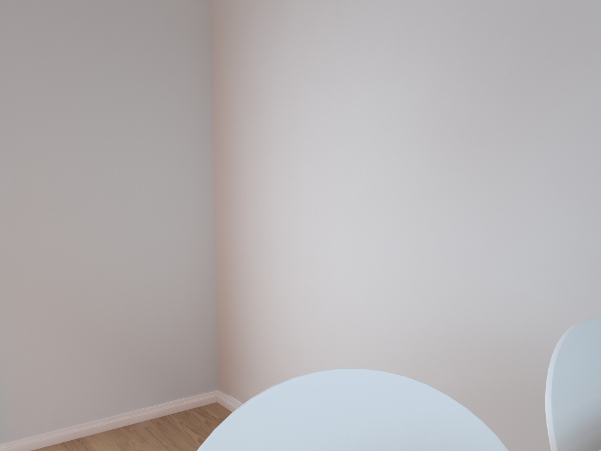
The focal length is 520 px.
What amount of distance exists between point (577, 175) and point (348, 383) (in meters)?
0.92

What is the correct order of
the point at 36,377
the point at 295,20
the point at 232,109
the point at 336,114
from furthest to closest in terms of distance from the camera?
the point at 232,109, the point at 36,377, the point at 295,20, the point at 336,114

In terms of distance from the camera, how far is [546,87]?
1296 mm

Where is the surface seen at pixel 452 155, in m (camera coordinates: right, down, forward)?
(0.49, -0.19, 1.53)

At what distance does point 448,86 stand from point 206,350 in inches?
74.9

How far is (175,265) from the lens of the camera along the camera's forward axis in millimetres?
2689

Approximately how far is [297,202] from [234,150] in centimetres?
60

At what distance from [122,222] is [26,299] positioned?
1.78 ft

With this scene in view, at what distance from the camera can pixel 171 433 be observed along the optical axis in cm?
245

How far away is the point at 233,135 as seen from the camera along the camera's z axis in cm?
261

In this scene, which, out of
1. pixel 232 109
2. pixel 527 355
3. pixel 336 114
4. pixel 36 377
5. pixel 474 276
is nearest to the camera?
pixel 527 355

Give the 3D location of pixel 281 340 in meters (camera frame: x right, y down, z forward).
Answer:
(-0.02, 0.54, 2.32)

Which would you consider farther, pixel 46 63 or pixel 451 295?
pixel 46 63

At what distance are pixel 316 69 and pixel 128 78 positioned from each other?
3.34ft

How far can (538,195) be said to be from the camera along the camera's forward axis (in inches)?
52.1

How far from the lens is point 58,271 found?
2.37 metres

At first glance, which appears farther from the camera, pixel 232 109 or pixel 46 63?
pixel 232 109

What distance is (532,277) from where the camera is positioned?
1.34 m

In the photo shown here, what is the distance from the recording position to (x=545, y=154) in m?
1.30

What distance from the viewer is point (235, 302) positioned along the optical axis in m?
2.65

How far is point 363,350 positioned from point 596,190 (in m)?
0.97

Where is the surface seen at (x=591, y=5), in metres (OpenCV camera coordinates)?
(0.71, -0.49, 1.20)

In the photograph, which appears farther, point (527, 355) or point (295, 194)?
point (295, 194)
